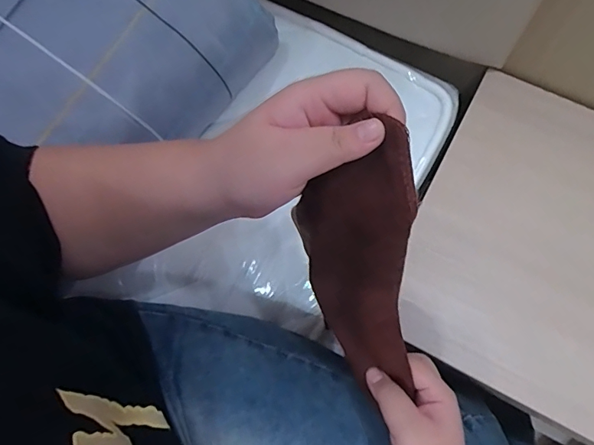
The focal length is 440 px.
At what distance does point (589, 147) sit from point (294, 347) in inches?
18.96

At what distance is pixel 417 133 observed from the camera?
59.8cm

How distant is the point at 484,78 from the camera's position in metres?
0.615

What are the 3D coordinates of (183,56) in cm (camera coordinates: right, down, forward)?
(-13.1, -19.3, 51.6)

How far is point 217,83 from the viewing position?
1.854ft

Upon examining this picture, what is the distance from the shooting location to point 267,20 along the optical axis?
22.99 inches

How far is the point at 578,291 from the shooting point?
0.538 meters

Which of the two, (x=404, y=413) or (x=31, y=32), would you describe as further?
(x=31, y=32)

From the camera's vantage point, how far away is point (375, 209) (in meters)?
0.278

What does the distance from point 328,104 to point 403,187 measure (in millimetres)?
67

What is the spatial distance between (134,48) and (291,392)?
40.5 centimetres

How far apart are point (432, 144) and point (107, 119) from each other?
40.7 centimetres

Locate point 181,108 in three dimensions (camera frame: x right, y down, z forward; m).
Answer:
(-0.148, -0.147, 0.574)

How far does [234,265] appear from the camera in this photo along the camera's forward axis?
59.7 centimetres

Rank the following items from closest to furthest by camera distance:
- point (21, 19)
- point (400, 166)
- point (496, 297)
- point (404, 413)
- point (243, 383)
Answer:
point (400, 166)
point (404, 413)
point (243, 383)
point (21, 19)
point (496, 297)

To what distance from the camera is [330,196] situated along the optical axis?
293mm

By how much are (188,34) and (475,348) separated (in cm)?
51.1

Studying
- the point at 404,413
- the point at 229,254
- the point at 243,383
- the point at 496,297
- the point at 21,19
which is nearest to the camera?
the point at 404,413

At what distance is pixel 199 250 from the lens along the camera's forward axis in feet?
1.979

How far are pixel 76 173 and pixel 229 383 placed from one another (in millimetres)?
236

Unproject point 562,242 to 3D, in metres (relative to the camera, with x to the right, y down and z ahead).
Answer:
(0.345, 0.026, 0.556)
